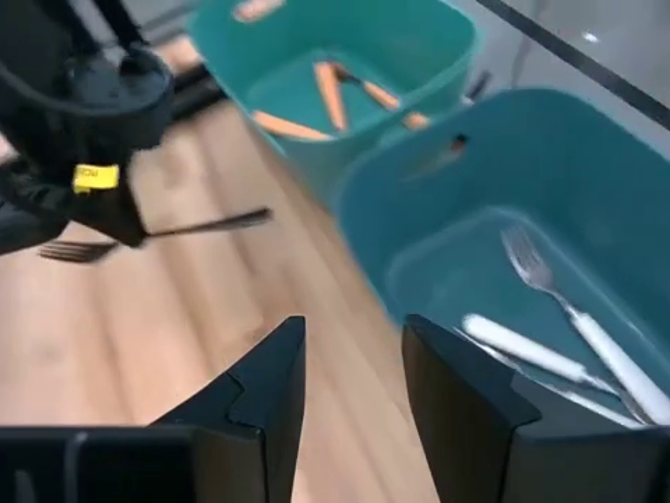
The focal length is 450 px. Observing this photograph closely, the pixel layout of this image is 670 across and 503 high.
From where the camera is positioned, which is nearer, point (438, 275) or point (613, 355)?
point (613, 355)

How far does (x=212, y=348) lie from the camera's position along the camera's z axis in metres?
0.389

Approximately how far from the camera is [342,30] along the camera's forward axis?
53.2cm

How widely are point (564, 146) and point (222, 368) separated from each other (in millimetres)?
316

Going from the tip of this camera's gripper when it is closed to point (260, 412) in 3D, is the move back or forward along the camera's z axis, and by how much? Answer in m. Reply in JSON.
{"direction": "back", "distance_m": 0.048}

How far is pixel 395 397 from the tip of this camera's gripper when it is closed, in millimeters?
252

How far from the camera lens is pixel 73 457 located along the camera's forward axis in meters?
0.032

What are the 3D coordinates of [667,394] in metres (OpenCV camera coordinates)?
(0.222, 0.095, 0.308)

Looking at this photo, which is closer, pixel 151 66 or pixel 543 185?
pixel 151 66

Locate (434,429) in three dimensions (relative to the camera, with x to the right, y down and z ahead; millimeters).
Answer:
(19, 33, 85)

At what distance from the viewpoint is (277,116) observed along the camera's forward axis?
52.4 cm

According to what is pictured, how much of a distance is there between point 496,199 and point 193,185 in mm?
313

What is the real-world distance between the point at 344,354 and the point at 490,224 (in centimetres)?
16.8

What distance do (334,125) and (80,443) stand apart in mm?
490

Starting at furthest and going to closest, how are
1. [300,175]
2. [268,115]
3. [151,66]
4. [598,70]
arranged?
1. [598,70]
2. [268,115]
3. [300,175]
4. [151,66]

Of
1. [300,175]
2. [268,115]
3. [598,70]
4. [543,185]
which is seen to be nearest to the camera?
[543,185]

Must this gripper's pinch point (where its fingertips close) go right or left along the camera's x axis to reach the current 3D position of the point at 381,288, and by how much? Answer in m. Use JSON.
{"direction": "right", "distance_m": 0.032}

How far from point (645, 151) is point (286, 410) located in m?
0.293

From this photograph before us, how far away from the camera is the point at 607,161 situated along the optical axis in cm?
30.5

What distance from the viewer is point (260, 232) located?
17.52 inches

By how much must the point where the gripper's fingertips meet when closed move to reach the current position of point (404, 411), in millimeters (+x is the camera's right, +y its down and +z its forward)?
(45, 99, 227)

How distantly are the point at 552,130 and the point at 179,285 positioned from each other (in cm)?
34.2

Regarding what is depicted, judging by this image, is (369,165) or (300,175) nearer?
(369,165)

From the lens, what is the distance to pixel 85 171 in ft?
0.919

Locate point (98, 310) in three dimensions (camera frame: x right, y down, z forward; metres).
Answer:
(-0.231, 0.058, 0.431)

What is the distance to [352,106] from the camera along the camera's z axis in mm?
512

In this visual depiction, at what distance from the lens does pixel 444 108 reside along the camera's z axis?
0.368 meters
